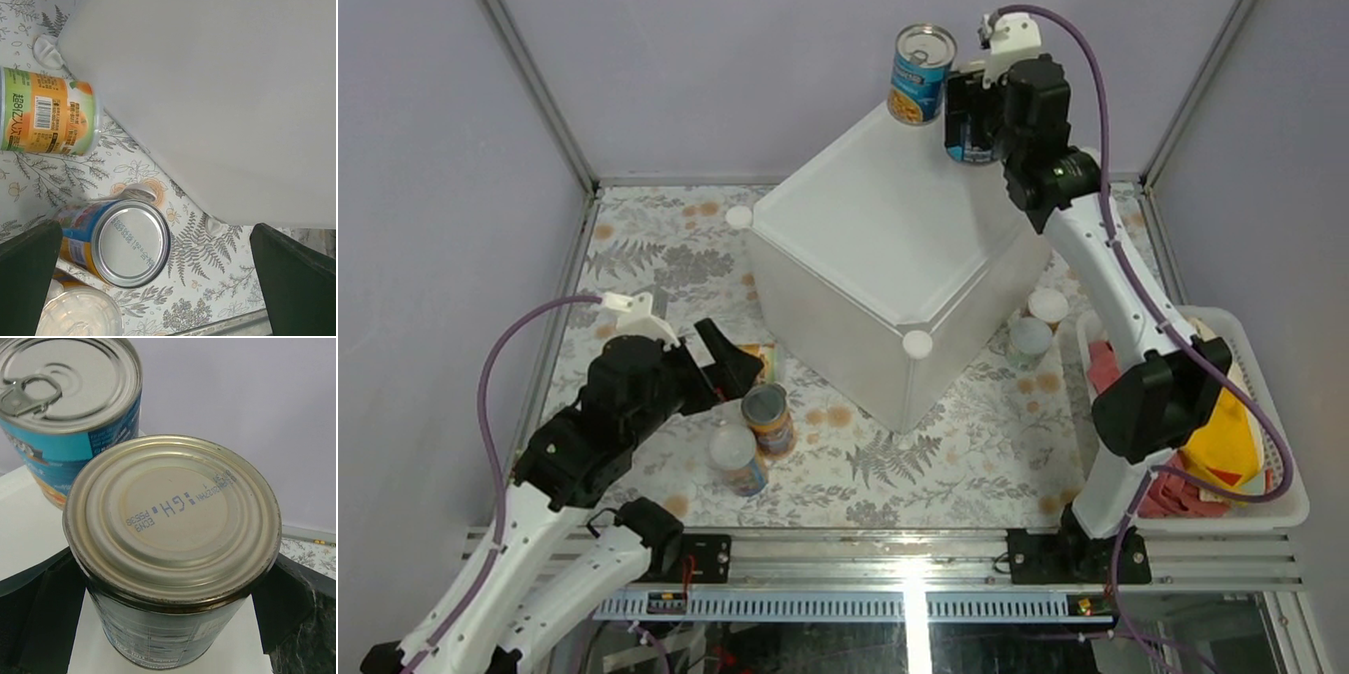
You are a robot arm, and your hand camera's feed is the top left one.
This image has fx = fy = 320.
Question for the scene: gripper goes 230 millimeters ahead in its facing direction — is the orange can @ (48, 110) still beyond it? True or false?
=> false
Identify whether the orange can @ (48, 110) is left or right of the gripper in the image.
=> left
